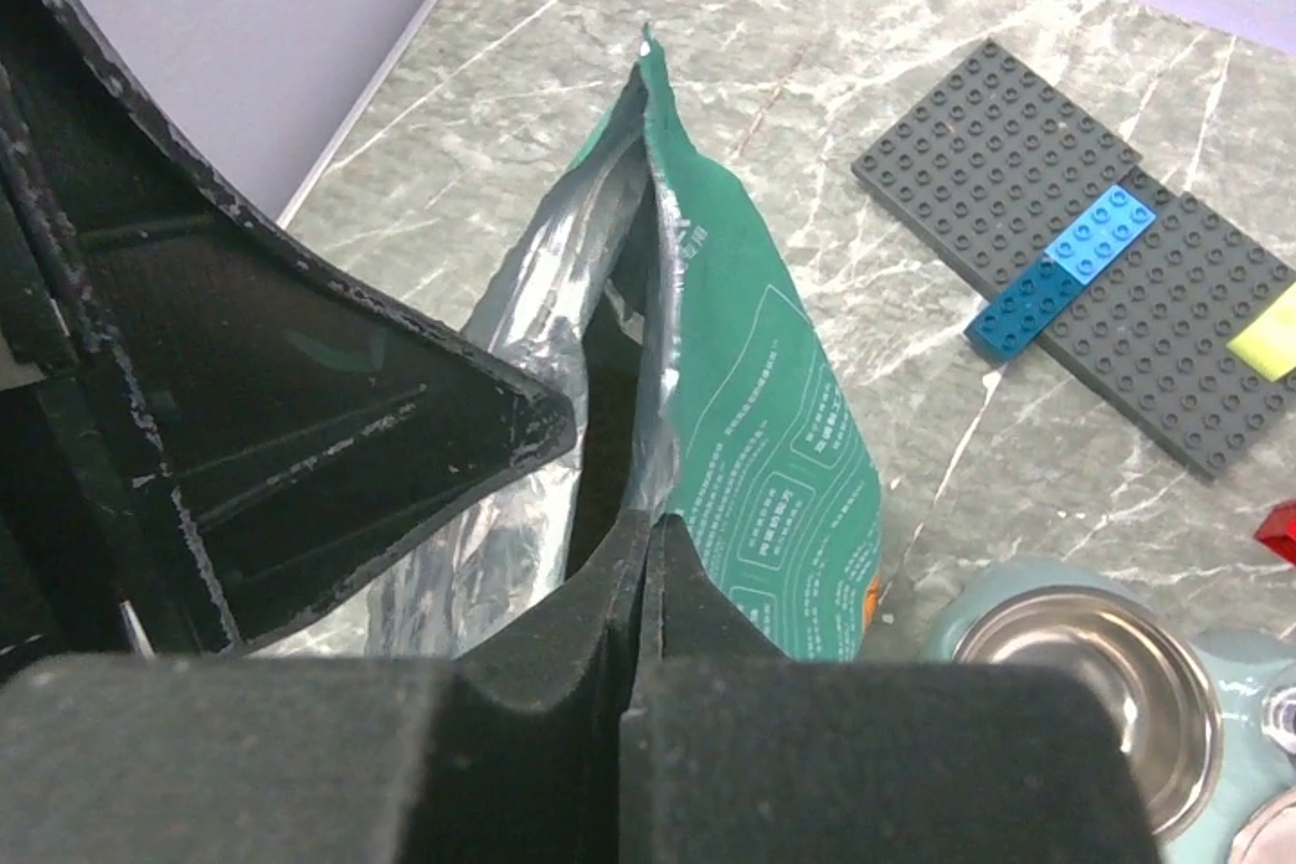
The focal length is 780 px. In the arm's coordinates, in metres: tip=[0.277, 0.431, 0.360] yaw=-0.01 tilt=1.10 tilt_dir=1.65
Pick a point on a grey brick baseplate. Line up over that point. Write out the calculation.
Grey brick baseplate: at (998, 161)
Going straight down, the gripper lands at: (774, 583)
Gap right in the image ≈ 0.150 m
Gap up in the image ≈ 0.264 m
Image right, in the arm's axes = (cos(yaw), sin(yaw)) = (cos(-0.01), sin(-0.01)) = (1.000, -0.010)
Image up, in the arm's axes = (-sin(yaw), cos(yaw)) = (0.010, 1.000)
Move = gap right × image right + gap up × image up = 0.150 × (1.000, -0.010) + 0.264 × (0.010, 1.000) = (0.153, 0.263) m
Target = tip + move = (0.277, 0.431) + (0.153, 0.263) = (0.430, 0.694) m
Distance to move = √(0.153² + 0.263²) = 0.304 m
Already lined up (within 0.02 m)? 0.304 ≥ 0.02, so no
